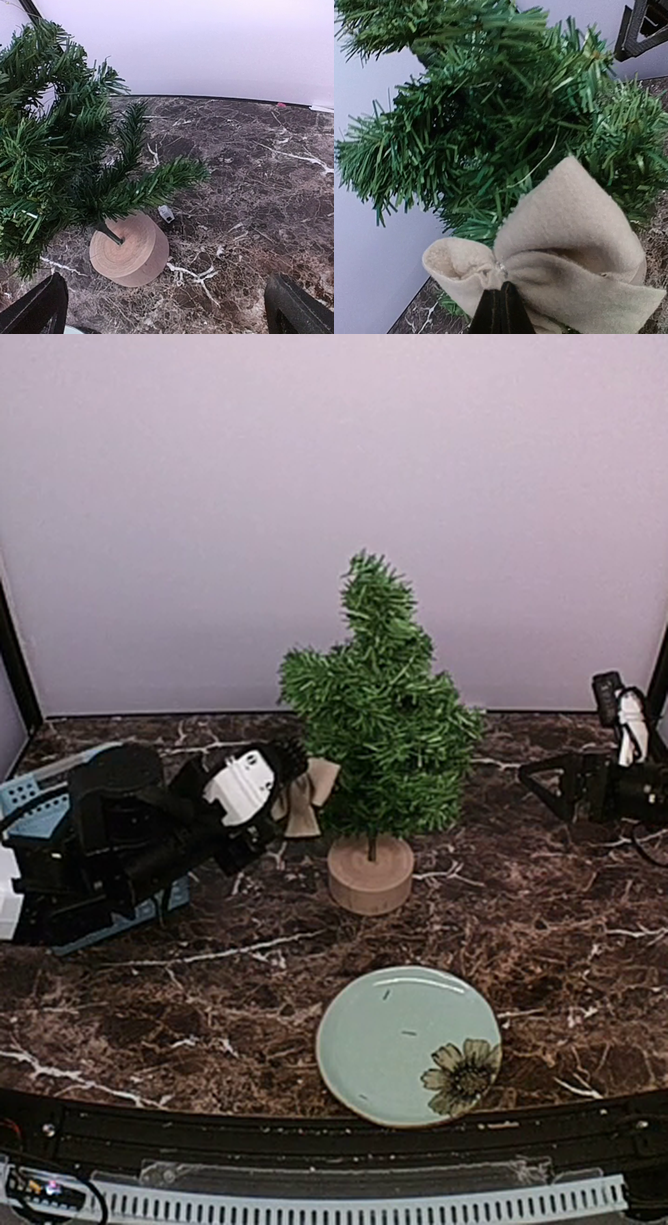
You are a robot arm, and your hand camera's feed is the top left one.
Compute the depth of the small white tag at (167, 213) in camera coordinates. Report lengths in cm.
36.7
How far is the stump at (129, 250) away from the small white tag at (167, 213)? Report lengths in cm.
8.4
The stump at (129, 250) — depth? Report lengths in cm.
31.4
